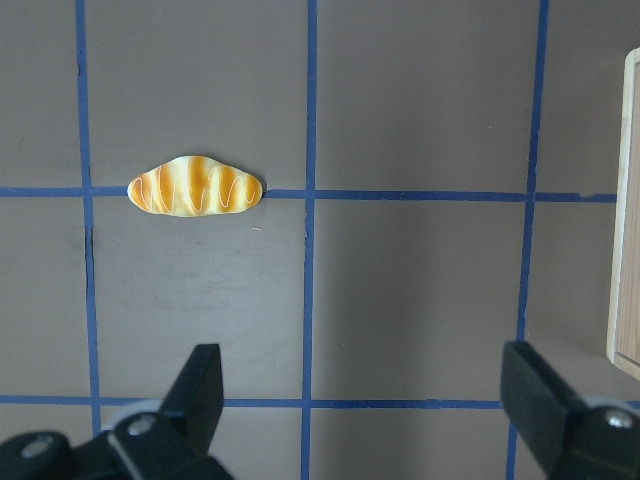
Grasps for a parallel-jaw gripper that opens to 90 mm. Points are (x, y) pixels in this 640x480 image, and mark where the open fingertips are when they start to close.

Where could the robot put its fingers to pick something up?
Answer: [[192, 147], [203, 224]]

